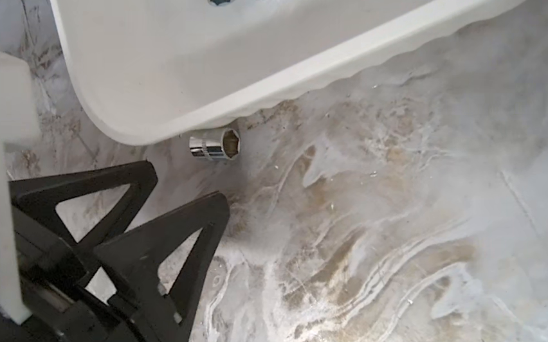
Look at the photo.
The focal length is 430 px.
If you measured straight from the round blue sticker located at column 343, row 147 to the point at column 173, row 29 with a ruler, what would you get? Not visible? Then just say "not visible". not visible
I want to know how far the point at column 122, row 107 is from the camera. ~25.5 cm
Locate a white storage box and estimate the distance from the camera (cm). Not visible? Then just say "not visible". column 160, row 68, 29.0 cm
What is the depth value of the point at column 235, row 252? ~27.2 cm
